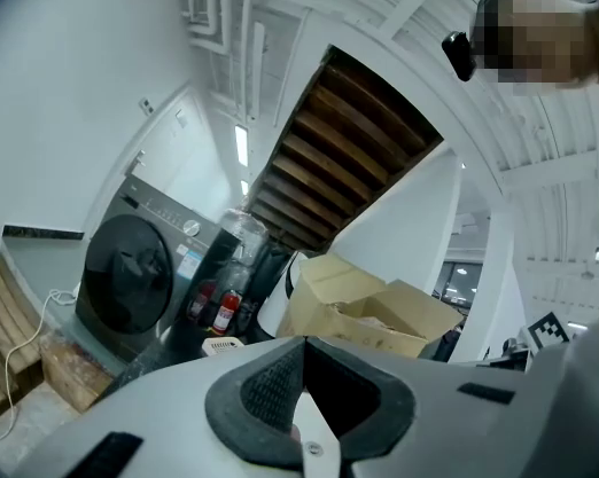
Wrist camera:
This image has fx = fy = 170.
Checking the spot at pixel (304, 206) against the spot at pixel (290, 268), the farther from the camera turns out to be the spot at pixel (304, 206).
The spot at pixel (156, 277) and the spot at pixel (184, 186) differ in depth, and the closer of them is the spot at pixel (156, 277).
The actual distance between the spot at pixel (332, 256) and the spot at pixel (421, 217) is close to 89 centimetres.
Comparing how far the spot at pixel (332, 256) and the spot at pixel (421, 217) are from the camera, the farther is the spot at pixel (421, 217).
